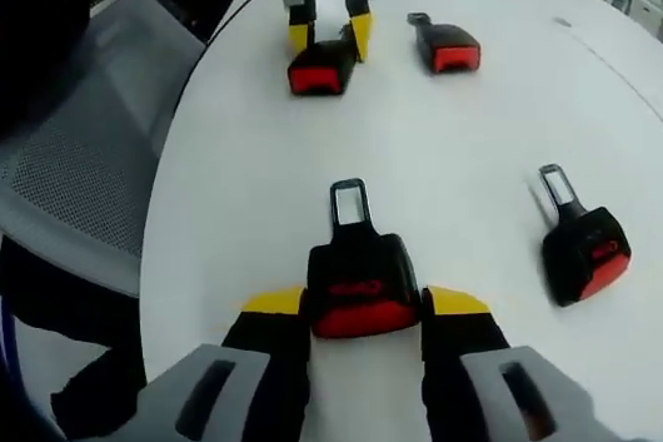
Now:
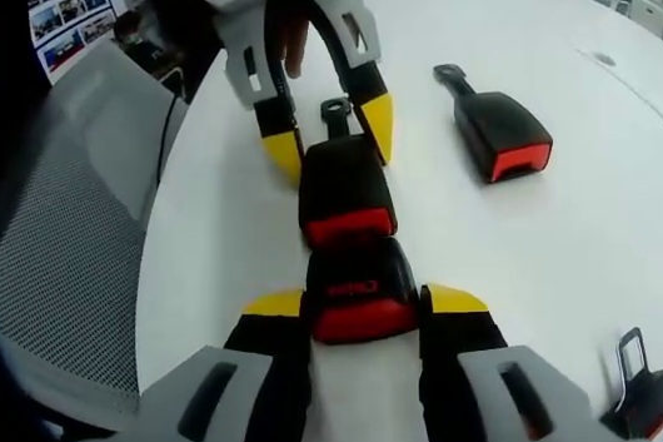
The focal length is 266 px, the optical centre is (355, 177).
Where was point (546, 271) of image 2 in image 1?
[475, 127]
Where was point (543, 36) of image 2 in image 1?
[513, 4]
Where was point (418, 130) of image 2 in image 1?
[388, 48]
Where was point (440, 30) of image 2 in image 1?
out of view
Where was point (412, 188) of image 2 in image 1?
[378, 76]
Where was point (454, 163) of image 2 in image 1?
[411, 65]
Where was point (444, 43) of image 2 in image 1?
[422, 0]
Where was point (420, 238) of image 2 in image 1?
[381, 101]
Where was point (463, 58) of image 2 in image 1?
[435, 10]
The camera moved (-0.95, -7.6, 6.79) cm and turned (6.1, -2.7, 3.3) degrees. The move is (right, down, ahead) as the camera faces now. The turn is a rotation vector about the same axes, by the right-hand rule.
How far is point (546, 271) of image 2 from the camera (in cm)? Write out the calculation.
Match in image 1: (475, 127)
Lens distortion: too large to triangulate
Depth by eye ~ 11.3 cm
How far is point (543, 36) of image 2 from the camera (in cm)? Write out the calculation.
Match in image 1: (513, 4)
Lens distortion: too large to triangulate
Depth by eye ~ 30.6 cm
